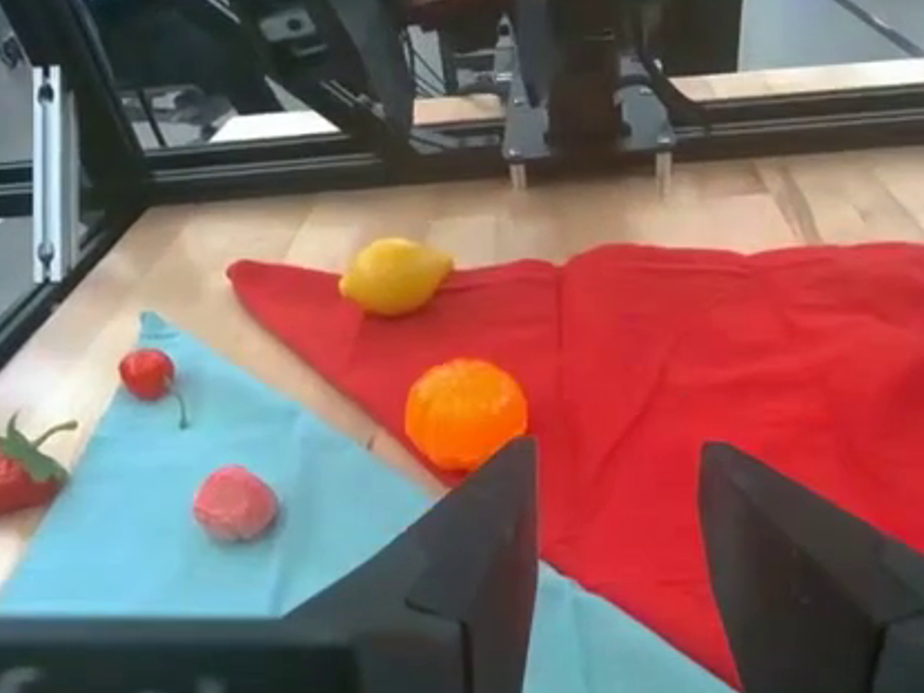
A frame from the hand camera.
> Which side of the red strawberry near (18, 477), left or right as the camera sees it, would you poke so that it slides closer to the lemon?
left
> To measure how far the lemon is from the gripper, holding the tape's zero end at the gripper, which way would the tape run as seen from the camera, left or right?
left
> After turning the picture upside down, would the lemon end up nearer the top edge than the red strawberry near (18, 477)?
no
> Rotating the picture 90 degrees counterclockwise, which would sit farther left, the lemon or the red strawberry near (18, 477)?
the lemon
> A hand sweeping in sideways from the right side of the frame would come level with which one first, the red strawberry near (18, 477) or the orange near (468, 411)?
the orange
> If the gripper closed right now aiming at the orange near (468, 411), on which side of the gripper, from the camera's view, would the orange near (468, 411) be left behind, left or right?
left
